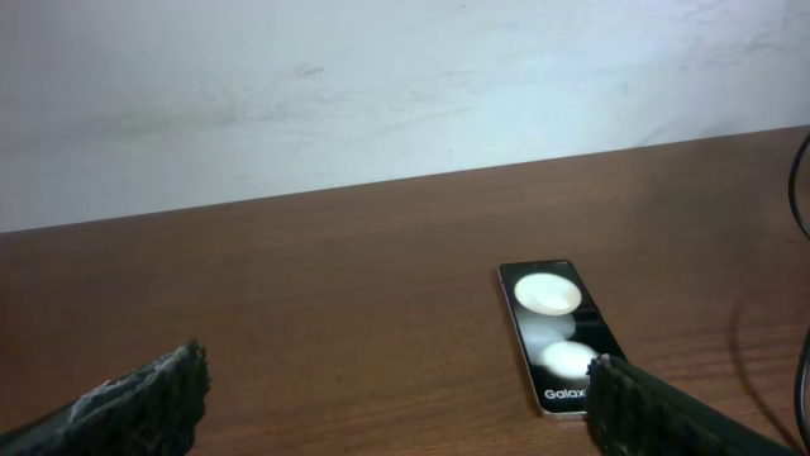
Identify whether the phone at <561, 327> is left or right of the gripper in the image. Answer in a sentence.
To bring the tool in line with the phone at <561, 327>, nudge it right.
What advance is still needed to bring the fingertips level with the phone at <561, 327>? Answer in a sentence.
Ignoring sideways offset, the phone at <561, 327> is ahead of the fingertips along the approach axis by 188 millimeters.
